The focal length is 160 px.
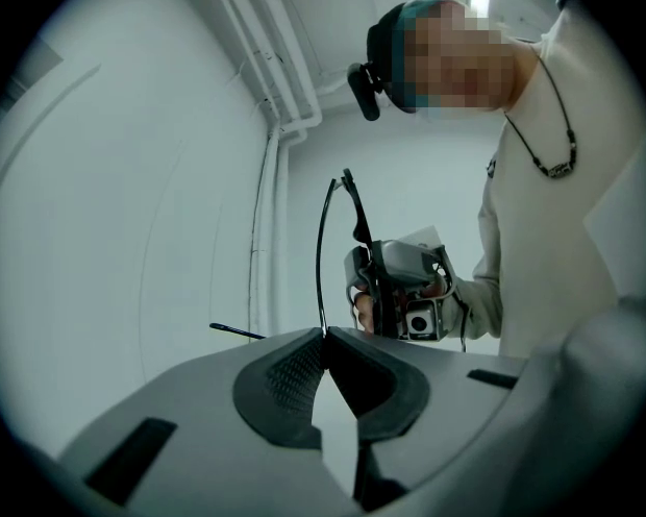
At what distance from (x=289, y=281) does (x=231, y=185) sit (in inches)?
27.82

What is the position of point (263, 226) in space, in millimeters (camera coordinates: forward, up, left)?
(960, 203, 386)

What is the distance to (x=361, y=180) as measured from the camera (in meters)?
1.115

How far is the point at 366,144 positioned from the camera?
1.178m

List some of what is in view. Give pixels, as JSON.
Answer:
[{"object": "glasses", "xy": [319, 242]}]

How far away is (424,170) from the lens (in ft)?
3.297

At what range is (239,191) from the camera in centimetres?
83.2

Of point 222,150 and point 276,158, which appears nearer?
point 222,150

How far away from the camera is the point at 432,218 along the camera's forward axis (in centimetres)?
93.2

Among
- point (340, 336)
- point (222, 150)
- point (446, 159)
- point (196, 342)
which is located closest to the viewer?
point (340, 336)

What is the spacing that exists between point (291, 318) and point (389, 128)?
1.845 m

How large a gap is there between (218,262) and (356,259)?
29.01 inches

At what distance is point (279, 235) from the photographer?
3.509 ft

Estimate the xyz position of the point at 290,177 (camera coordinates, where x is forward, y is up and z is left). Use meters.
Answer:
(1.268, 0.711, 0.291)

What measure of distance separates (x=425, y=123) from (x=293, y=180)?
1452 millimetres

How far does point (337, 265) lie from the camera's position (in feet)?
3.372

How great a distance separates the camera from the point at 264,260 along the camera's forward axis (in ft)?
2.998

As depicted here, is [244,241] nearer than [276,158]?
Yes
